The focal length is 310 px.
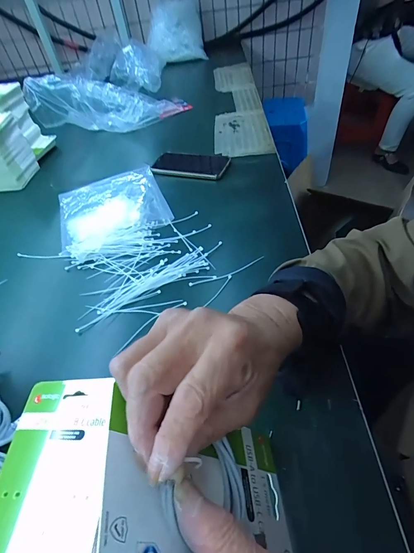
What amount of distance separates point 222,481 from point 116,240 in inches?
15.37

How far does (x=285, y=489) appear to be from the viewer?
0.907ft

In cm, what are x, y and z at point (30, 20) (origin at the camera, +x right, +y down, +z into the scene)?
(-64.9, -94.3, 114.7)

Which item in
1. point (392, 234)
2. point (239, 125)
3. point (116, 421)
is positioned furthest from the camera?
point (239, 125)

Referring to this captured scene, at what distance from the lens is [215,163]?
0.644m

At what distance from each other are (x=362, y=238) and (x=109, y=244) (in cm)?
36.9

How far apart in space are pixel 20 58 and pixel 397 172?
72.53 inches

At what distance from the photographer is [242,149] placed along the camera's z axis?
0.679 meters

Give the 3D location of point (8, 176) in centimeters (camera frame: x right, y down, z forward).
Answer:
(-42.7, -21.5, 66.9)

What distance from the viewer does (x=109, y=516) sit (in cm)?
15.2

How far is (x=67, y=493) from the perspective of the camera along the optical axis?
25.8 centimetres

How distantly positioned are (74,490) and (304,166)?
1.101m

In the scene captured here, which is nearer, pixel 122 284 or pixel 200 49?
pixel 122 284

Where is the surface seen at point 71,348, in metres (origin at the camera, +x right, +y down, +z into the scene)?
(-0.178, 0.095, 0.411)

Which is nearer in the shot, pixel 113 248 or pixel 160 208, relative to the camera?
pixel 113 248

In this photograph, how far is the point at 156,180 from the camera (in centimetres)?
63.5

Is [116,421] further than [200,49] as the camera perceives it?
No

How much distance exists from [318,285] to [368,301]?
0.074 m

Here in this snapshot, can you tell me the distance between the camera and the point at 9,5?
1.116m

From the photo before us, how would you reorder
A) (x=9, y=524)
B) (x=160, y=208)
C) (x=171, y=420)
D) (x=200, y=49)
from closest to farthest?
(x=171, y=420) < (x=9, y=524) < (x=160, y=208) < (x=200, y=49)

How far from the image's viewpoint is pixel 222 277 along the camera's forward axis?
0.446 meters

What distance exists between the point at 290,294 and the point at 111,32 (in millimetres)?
1384

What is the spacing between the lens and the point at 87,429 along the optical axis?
29.2 cm
